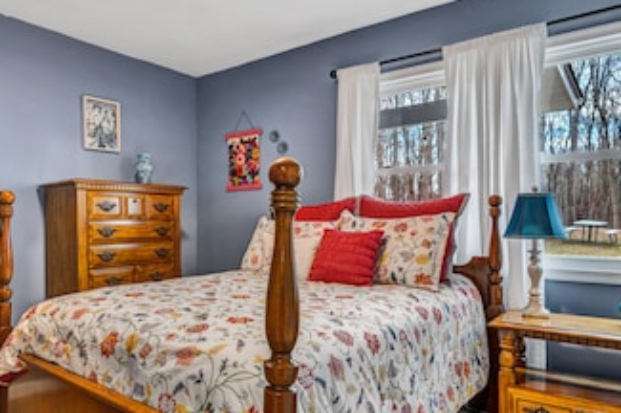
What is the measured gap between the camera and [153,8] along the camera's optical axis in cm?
307

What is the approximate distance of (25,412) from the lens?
5.78 feet

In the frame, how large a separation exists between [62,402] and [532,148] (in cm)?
259

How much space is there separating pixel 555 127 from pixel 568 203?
1.45ft

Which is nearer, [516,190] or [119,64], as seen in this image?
[516,190]

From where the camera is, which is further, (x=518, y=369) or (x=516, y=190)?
(x=516, y=190)

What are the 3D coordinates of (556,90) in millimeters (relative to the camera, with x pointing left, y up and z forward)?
(-1367, 643, 3013)

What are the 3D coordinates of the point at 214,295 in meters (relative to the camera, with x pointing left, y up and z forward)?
(0.42, -0.38, 2.03)

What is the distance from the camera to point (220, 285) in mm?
2335

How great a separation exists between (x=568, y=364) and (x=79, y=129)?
11.2 ft

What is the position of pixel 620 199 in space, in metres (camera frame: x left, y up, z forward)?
(-1.59, 0.02, 2.80)

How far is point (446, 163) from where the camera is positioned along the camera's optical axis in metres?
3.12

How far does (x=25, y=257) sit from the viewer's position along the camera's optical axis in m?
3.09

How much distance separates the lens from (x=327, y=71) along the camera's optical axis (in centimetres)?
373

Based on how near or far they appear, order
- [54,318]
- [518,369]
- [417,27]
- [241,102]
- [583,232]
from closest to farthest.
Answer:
[54,318] → [518,369] → [583,232] → [417,27] → [241,102]

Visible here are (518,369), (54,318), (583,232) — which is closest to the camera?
(54,318)

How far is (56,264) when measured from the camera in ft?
10.2

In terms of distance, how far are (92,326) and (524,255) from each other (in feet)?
7.29

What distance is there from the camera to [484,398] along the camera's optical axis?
9.49 feet

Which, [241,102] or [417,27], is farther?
[241,102]

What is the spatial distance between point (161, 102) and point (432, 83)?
221cm

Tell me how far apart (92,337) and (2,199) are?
784mm

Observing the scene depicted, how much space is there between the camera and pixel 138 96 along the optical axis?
154 inches
